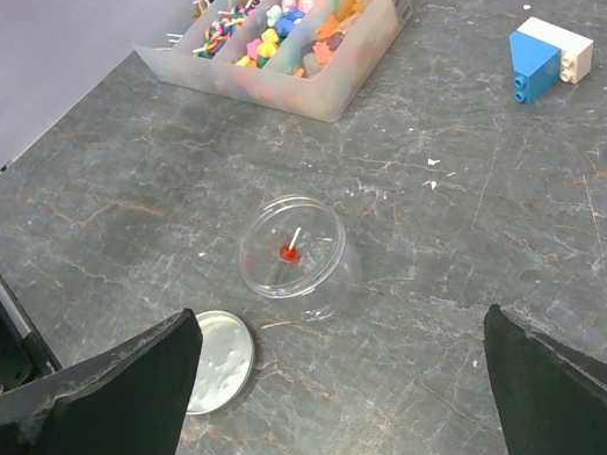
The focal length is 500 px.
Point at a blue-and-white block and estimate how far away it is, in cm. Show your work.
Location: (534, 53)
Endpoints: (535, 37), (535, 100)
Span in pixels = 100 - 37 = 63 px
Physical span ≈ 5.1 cm
Distance = focal length * physical span / span in pixels = 500 * 5.1 / 63 = 40.5 cm
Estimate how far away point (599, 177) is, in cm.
38.0
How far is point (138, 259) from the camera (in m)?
0.493
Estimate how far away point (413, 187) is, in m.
0.430
